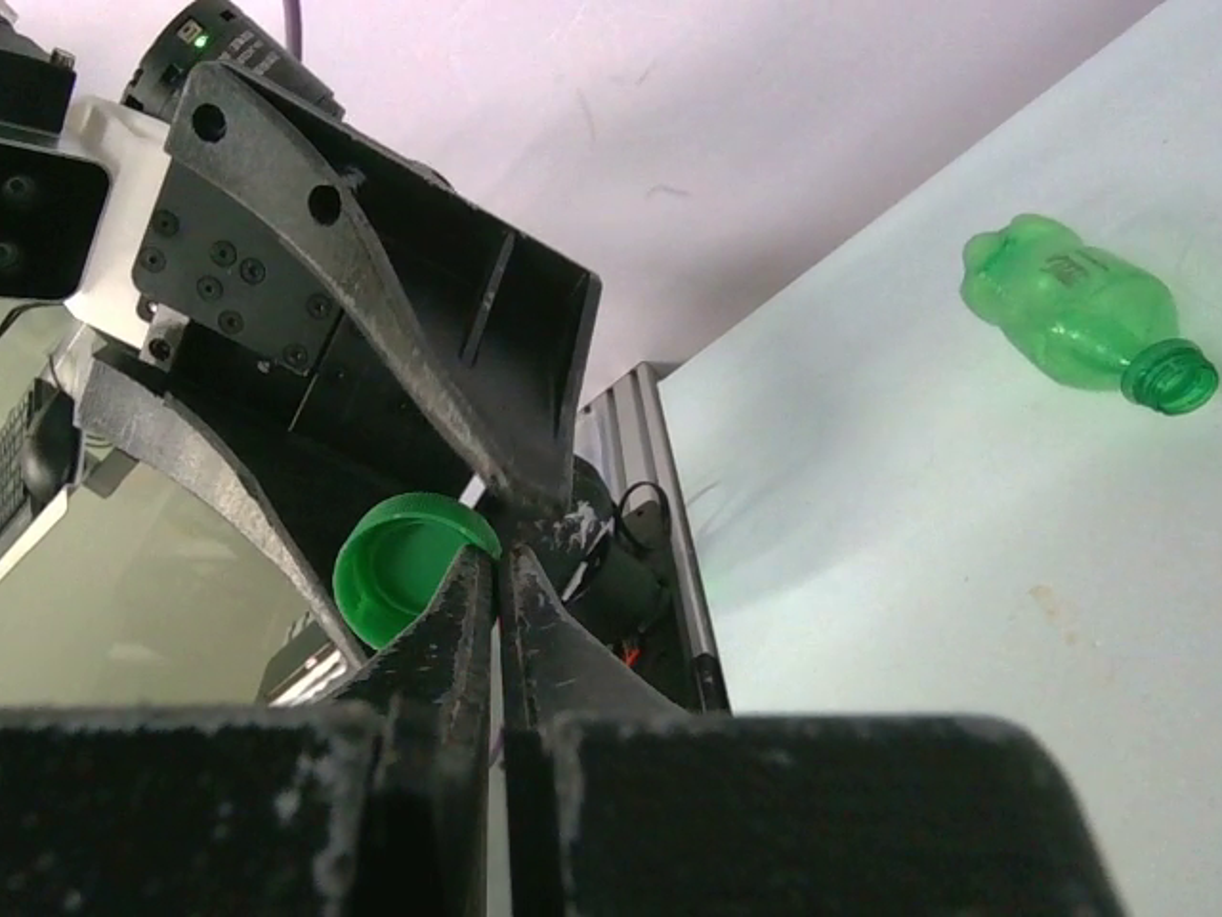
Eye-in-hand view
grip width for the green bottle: 0.061 m
